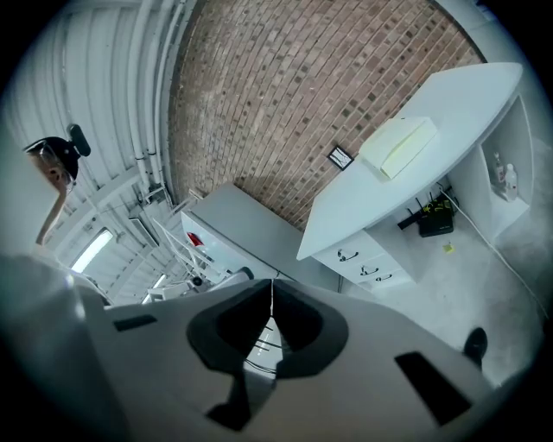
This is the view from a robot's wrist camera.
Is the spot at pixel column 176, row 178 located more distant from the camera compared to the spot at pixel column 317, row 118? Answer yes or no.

Yes.

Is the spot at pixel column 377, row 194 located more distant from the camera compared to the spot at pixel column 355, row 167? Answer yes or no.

No.

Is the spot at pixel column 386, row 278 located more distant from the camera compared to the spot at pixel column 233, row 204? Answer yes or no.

No.

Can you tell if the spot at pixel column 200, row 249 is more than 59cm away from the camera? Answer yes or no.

Yes.

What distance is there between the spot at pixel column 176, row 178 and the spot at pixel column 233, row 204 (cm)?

132.5

